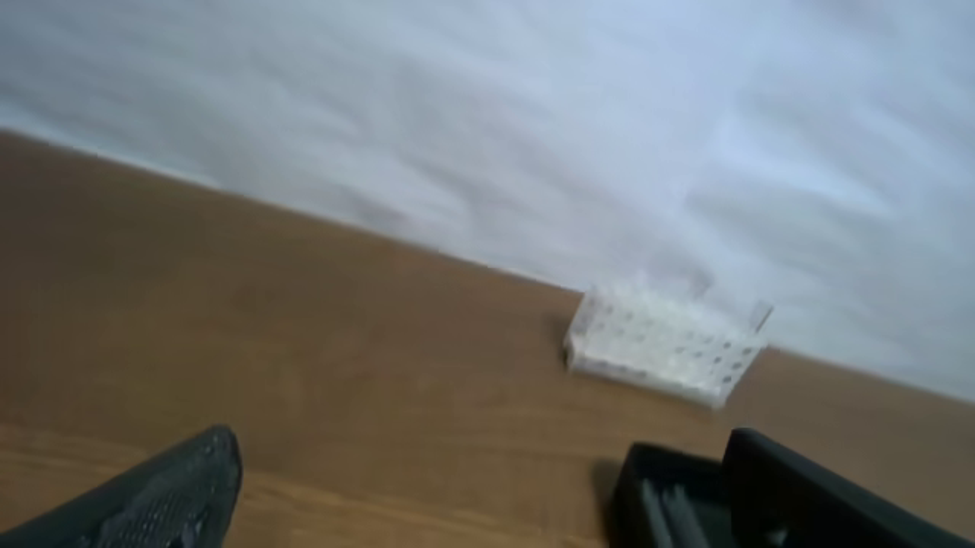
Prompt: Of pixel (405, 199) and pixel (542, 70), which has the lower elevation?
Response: pixel (405, 199)

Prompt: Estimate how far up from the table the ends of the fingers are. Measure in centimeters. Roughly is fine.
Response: about 21 cm

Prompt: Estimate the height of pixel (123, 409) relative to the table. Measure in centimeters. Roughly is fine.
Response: about 0 cm

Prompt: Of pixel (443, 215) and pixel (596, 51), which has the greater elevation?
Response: pixel (596, 51)

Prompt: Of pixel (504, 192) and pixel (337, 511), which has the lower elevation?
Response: pixel (337, 511)

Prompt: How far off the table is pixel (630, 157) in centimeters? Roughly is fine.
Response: about 19 cm

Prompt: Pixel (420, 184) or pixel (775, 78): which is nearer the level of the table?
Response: pixel (420, 184)

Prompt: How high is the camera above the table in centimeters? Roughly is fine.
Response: about 28 cm

